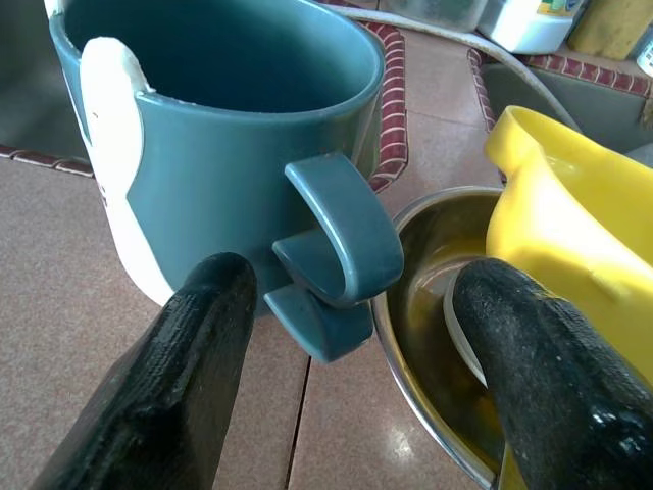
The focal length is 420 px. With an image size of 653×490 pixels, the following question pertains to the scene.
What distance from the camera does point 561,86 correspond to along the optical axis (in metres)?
0.45

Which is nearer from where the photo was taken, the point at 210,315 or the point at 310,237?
the point at 210,315

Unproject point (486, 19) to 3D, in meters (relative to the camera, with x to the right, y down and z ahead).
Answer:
(0.166, -0.239, 0.432)

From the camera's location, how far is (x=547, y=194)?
0.12 metres

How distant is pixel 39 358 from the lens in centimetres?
13.2

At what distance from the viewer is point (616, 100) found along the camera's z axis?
45.7 cm

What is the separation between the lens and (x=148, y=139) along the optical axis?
83 mm

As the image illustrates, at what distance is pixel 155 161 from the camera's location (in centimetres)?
8.7

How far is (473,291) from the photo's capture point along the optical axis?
9.5 centimetres

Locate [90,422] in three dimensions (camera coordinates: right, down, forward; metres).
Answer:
(-0.032, 0.024, 0.054)

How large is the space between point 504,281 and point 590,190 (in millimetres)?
115

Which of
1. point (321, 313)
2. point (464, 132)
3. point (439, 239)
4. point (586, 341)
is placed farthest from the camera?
point (464, 132)

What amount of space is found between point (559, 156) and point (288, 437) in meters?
0.15

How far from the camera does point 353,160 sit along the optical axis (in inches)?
4.28

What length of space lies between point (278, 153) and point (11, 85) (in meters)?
0.50

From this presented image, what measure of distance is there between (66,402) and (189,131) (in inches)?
3.93

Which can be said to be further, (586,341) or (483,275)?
(483,275)

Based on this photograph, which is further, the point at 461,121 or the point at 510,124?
the point at 461,121

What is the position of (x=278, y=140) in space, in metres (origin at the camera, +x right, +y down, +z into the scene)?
(-0.011, -0.021, 0.083)

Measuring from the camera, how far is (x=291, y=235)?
10.6 centimetres

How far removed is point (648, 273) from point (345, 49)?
10.2cm

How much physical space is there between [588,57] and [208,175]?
54.1 centimetres

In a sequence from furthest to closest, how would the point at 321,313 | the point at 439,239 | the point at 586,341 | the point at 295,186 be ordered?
the point at 439,239
the point at 321,313
the point at 295,186
the point at 586,341
